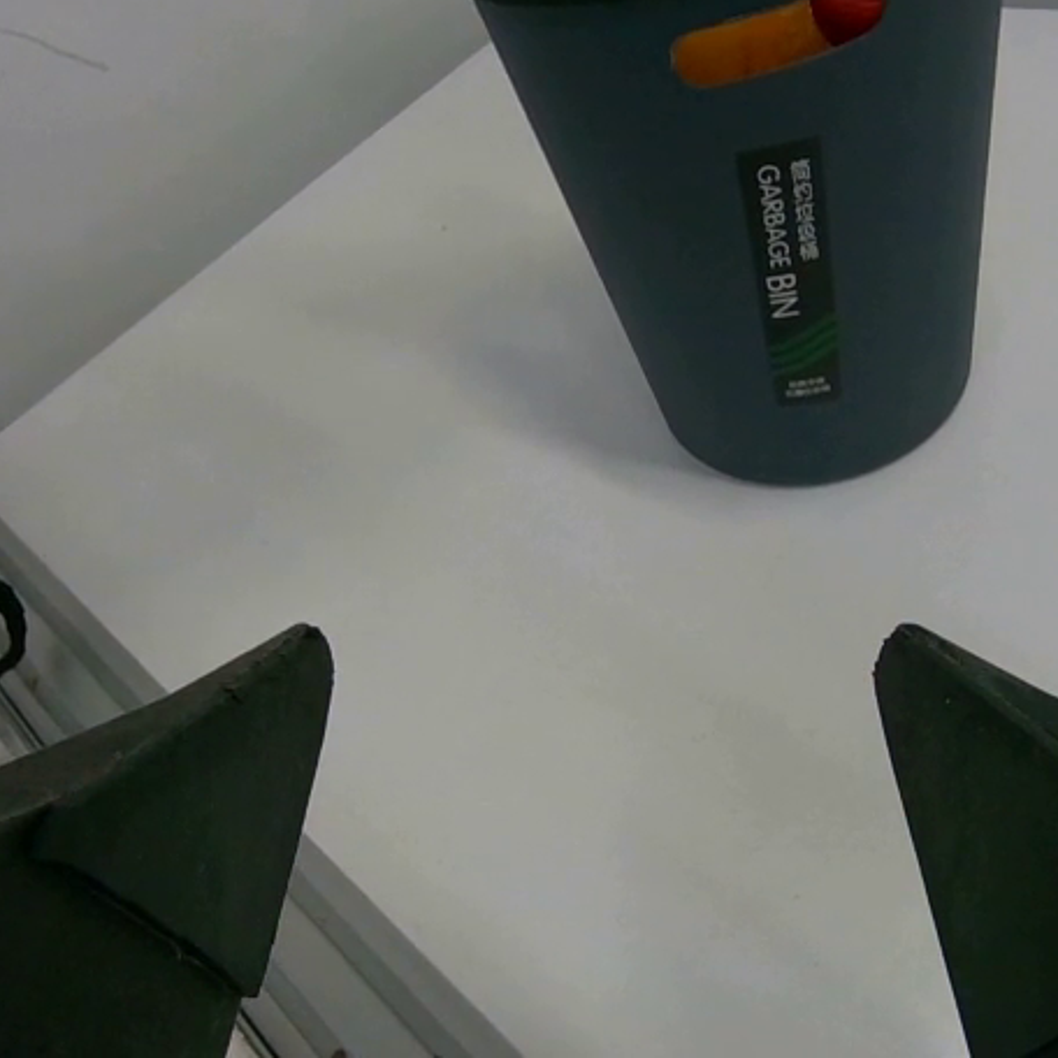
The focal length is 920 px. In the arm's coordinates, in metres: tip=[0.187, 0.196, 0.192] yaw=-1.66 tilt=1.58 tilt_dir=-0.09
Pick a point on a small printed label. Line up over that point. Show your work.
Small printed label: pixel (780, 177)
Where the gripper would land: (794, 975)
Error right in the image ≈ 0.047 m
Error up in the image ≈ 0.187 m
Image right, in the arm's axes = (cos(yaw), sin(yaw)) = (cos(-1.66), sin(-1.66)) = (-0.089, -0.996)
Image up, in the arm's axes = (-sin(yaw), cos(yaw)) = (0.996, -0.089)
Move = error right × image right + error up × image up = 0.047 × (-0.089, -0.996) + 0.187 × (0.996, -0.089) = (0.182, -0.063) m
Goal = tip + move = (0.187, 0.196) + (0.182, -0.063) = (0.369, 0.133) m
Length of the move = √(0.182² + (-0.063)²) = 0.193 m
Already lined up (within 0.02 m)? 0.193 ≥ 0.02, so no
